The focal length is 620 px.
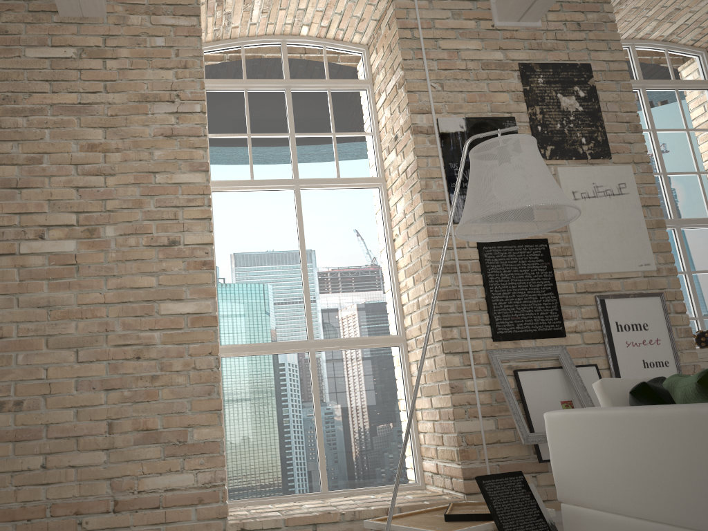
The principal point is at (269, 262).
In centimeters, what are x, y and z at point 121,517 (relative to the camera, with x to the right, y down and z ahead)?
(-83, 143, 346)

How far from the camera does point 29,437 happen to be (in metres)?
3.51

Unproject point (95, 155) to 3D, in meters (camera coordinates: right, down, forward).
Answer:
(-1.12, -0.69, 3.98)

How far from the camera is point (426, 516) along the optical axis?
130 inches

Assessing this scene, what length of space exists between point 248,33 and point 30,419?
3.38 meters

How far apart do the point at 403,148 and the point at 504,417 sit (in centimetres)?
198

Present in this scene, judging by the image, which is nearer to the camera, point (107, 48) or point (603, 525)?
point (603, 525)

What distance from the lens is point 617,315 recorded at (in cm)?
415

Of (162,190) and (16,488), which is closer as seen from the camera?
(16,488)

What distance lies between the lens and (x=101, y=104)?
4.08m

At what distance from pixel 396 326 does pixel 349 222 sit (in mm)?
884

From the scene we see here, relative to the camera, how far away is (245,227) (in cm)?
472

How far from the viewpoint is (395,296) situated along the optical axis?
15.4ft

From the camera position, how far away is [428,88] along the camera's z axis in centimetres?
442

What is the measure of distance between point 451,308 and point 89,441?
7.82 feet

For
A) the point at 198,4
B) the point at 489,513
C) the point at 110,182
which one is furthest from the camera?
the point at 198,4

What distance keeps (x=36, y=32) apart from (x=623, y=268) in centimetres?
430

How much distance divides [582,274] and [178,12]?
3.33 m

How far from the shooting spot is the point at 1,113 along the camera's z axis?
3.97 metres

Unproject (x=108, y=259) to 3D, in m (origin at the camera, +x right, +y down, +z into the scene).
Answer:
(-0.99, -0.02, 3.82)

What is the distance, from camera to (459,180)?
244cm

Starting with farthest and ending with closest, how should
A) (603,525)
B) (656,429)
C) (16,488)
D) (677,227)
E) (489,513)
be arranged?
(677,227), (16,488), (489,513), (603,525), (656,429)

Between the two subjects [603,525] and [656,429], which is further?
[603,525]
